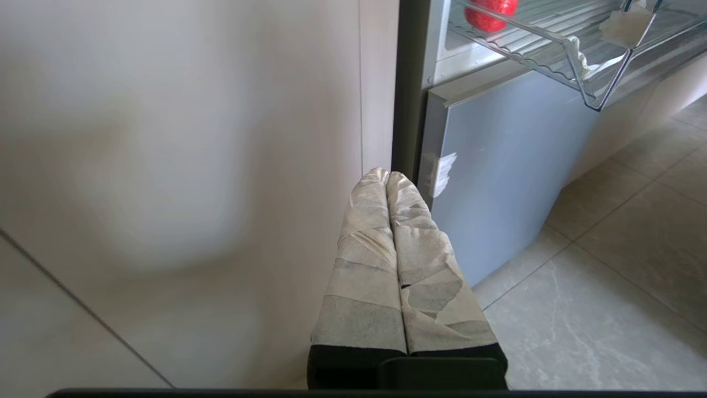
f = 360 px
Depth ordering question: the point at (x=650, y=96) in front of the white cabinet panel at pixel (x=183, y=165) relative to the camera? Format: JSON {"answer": false}
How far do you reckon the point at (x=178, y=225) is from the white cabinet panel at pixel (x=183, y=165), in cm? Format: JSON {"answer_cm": 9.1}
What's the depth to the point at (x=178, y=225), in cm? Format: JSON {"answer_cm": 47.3}
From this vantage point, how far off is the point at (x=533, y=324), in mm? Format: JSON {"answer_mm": 1108}
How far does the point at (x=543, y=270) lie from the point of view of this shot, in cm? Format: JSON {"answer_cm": 123.0}
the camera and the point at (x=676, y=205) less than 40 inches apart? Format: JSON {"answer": false}
